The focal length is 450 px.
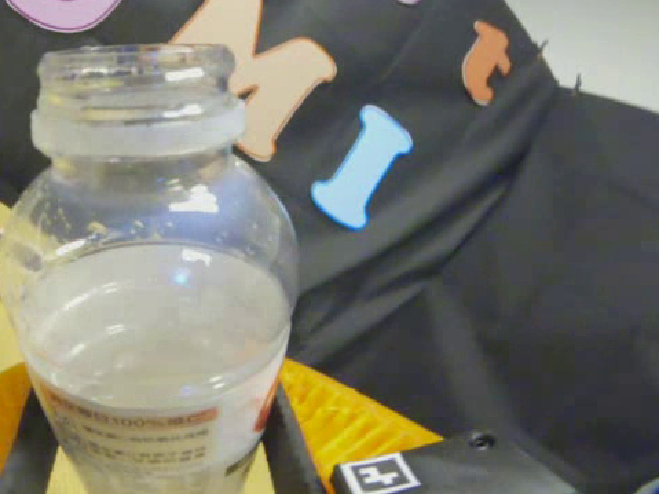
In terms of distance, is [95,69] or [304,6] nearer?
[95,69]

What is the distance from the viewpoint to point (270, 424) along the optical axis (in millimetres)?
125

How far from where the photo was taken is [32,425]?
88 millimetres

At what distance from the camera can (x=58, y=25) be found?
2.010ft

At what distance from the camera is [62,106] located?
66 mm

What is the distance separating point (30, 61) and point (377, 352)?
1012mm

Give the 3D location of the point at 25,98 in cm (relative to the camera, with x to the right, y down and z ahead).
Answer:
(-52.4, -29.8, 62.1)

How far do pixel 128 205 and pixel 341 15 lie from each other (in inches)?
39.73

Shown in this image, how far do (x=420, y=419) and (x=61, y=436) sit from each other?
1036mm

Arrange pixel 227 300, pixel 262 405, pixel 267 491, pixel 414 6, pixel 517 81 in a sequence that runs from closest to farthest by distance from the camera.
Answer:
1. pixel 227 300
2. pixel 262 405
3. pixel 267 491
4. pixel 414 6
5. pixel 517 81

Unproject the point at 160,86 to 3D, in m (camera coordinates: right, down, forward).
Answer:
(-0.029, -0.032, 0.070)

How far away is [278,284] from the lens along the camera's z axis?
0.096 meters

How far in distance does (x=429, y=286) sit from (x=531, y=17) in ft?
4.763

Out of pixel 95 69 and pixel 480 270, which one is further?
pixel 480 270

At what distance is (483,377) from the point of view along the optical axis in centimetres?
102.7

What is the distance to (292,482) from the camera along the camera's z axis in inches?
3.76

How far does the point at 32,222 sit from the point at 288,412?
86 millimetres

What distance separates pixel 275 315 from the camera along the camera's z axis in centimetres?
9.5

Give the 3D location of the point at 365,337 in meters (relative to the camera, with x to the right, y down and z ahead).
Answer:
(0.093, 0.239, 1.037)

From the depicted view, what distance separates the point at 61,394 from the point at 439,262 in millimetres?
1047

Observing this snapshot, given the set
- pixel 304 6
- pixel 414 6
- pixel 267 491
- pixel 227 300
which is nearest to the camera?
pixel 227 300

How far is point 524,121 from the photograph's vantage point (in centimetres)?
116.8

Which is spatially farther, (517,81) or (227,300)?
(517,81)
